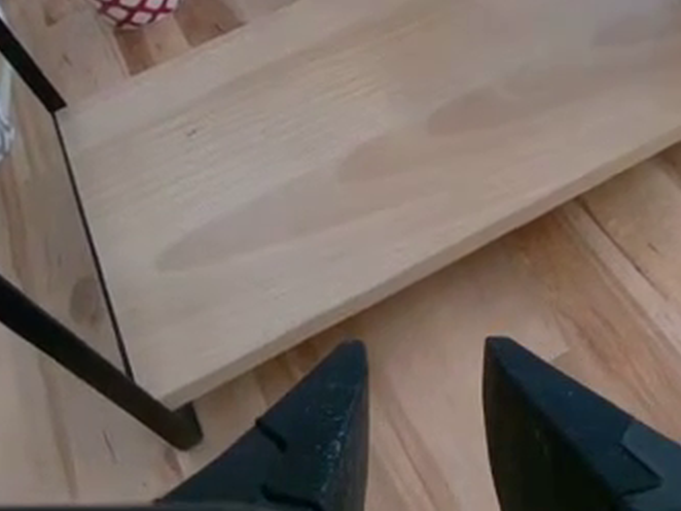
How far does the camera sit from the spot at x=375, y=155?
(1) 6.7 inches (2) 3.7 inches (3) 12.2 inches
=> 3
How much distance separates the camera from the spot at x=679, y=31?
(1) 3.7 inches (2) 6.8 inches (3) 12.4 inches
=> 3
Need depth of the spot at x=591, y=421 from the camera.
(1) 2.9 inches (2) 6.3 inches
=> 1
What's the depth to the spot at x=667, y=66?
(1) 2.3 inches (2) 3.9 inches (3) 6.9 inches (4) 12.0 inches
=> 4
